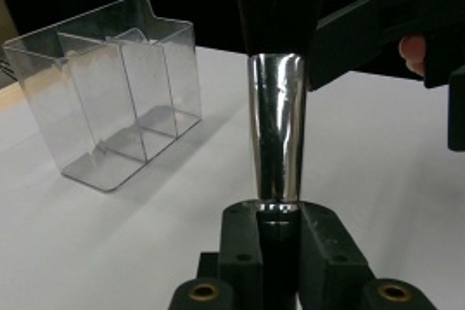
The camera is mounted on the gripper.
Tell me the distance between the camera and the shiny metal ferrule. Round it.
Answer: 3 inches
